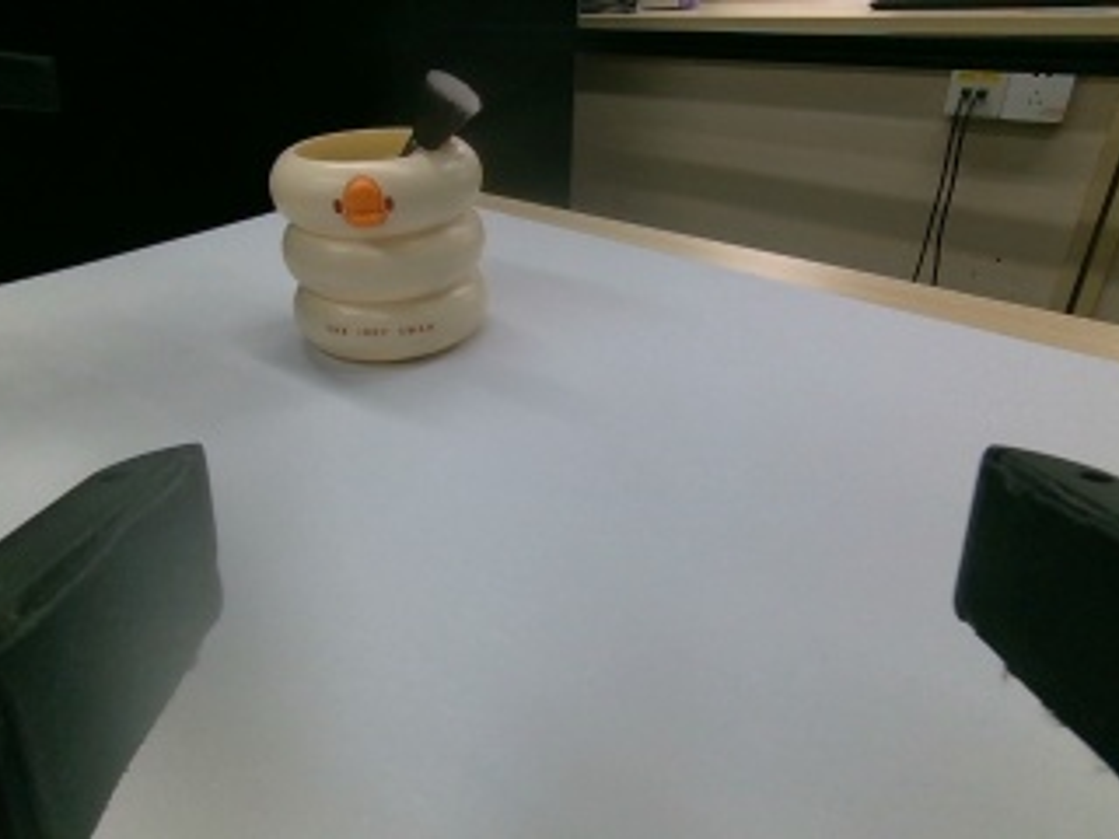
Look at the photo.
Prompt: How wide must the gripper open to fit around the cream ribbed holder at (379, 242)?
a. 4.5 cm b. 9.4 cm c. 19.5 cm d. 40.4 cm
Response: b. 9.4 cm

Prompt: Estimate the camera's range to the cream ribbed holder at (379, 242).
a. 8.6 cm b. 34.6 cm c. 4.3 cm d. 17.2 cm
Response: b. 34.6 cm

